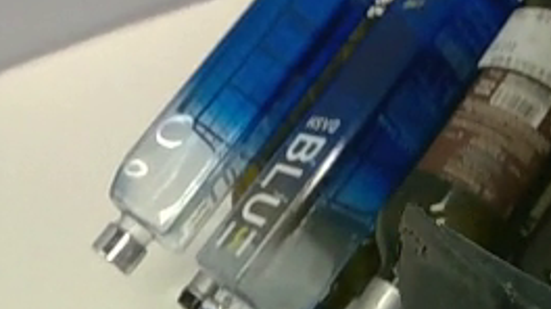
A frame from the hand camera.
Considering only width, is the brown label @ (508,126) too wide to pass between fingers opened to 0.031 m? Yes or no?
=> yes
Going by the photo, to move the brown label to where the blue bottle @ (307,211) is, would you go right or left?
=> left
In the image, should the brown label move up or down to reach the blue bottle?
=> down
